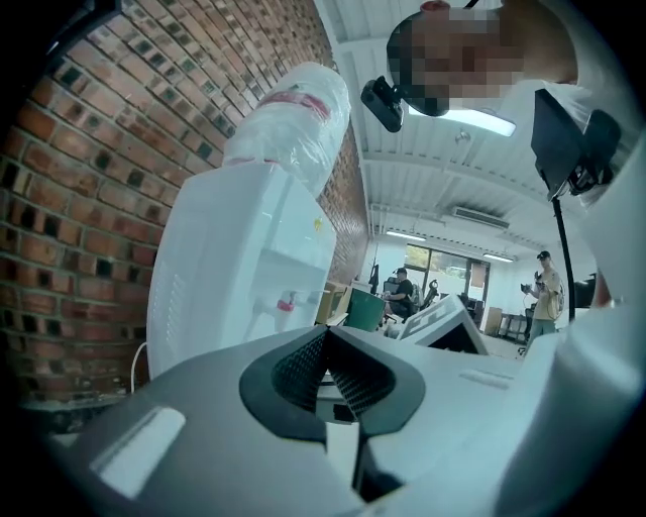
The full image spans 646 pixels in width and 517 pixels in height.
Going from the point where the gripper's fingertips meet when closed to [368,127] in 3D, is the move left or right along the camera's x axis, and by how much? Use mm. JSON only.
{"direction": "right", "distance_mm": 624}

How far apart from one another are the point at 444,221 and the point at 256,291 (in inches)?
155.01

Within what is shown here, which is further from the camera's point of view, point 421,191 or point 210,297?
point 421,191

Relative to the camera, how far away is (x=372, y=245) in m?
4.378

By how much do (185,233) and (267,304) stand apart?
15.5 cm

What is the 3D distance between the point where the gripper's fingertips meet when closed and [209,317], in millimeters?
130

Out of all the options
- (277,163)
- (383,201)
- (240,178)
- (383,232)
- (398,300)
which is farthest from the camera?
(383,232)

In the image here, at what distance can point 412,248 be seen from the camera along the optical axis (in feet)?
13.445

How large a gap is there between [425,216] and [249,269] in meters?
3.932

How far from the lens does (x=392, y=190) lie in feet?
9.909

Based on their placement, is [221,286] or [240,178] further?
[240,178]

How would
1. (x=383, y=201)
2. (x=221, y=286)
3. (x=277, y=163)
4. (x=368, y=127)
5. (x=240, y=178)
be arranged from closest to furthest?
(x=221, y=286)
(x=240, y=178)
(x=277, y=163)
(x=368, y=127)
(x=383, y=201)

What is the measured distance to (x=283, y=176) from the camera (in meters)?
0.154

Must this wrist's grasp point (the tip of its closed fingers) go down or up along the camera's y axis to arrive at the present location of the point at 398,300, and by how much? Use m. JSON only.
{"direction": "down", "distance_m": 0.769}

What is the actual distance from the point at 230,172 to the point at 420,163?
271.9 centimetres

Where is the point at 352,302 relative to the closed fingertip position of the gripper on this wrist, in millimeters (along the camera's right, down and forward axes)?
(246, 383, 1234)

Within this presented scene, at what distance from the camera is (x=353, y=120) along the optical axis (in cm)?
139.4

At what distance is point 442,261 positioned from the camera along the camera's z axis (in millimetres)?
3842

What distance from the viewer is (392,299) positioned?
2.562 meters

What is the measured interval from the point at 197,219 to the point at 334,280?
1.958 meters

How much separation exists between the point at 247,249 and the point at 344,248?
82.24 inches

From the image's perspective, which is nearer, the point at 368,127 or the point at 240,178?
the point at 240,178

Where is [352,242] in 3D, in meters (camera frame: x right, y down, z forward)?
(0.486, -0.207, 2.630)

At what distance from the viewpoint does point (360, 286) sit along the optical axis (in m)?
3.483

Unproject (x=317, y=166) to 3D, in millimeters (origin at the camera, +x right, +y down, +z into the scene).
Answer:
(-16, -192, 303)

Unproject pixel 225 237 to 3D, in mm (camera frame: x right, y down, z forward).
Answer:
(-99, -17, 137)

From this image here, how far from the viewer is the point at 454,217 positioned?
8.341 ft
